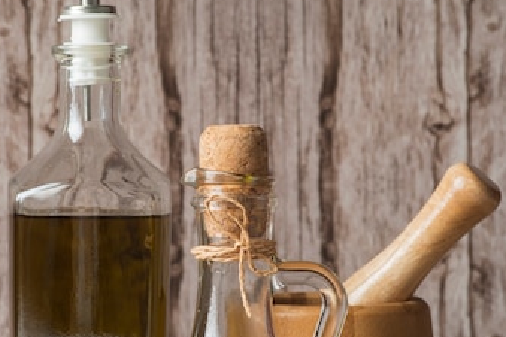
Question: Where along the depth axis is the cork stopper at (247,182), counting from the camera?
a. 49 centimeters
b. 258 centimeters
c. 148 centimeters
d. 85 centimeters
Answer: d.

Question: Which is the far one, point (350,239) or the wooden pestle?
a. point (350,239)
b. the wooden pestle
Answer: a.

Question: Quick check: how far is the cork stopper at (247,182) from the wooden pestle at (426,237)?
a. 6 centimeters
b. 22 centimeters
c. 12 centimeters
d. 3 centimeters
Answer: c.

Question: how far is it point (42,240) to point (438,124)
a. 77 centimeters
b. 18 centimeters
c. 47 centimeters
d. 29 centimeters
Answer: d.

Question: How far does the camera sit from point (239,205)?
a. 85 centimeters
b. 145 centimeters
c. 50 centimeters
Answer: a.

